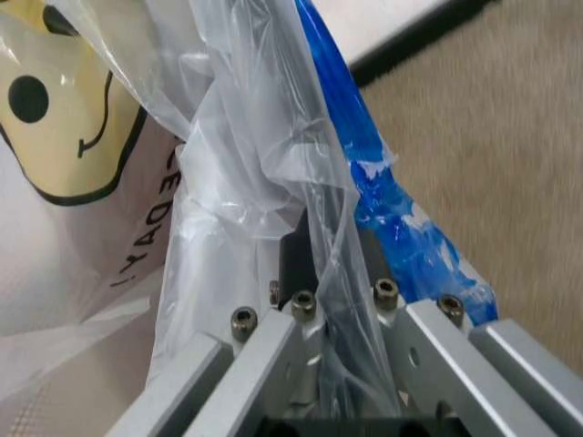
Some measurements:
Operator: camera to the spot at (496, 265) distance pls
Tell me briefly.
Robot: Close to 35.8 centimeters.
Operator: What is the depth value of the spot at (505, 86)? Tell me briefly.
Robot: Maybe 42.2 centimeters.
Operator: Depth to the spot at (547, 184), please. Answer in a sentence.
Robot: That's 36.1 centimeters.
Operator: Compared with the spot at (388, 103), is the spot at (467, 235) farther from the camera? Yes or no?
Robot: No
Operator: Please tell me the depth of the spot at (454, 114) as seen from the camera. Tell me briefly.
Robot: Estimated at 44.1 centimeters.
